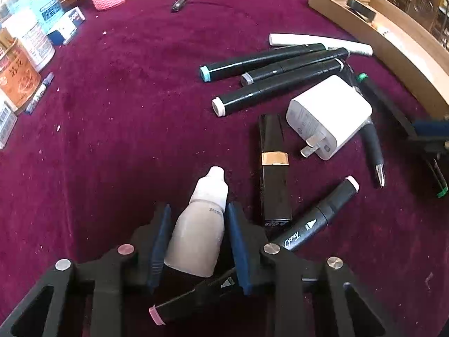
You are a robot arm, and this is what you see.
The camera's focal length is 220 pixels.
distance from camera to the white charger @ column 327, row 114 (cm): 12.4
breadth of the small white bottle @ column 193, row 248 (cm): 2.3
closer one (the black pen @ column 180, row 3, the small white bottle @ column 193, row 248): small white bottle
